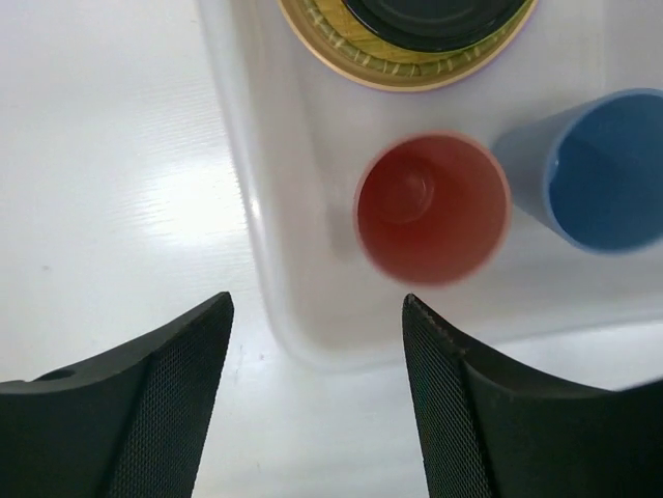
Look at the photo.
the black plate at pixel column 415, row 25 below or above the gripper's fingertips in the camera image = above
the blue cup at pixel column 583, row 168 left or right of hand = right
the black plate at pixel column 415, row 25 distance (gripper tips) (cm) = 22.5
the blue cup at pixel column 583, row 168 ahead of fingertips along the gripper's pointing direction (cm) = 14.6
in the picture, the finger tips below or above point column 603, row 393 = above
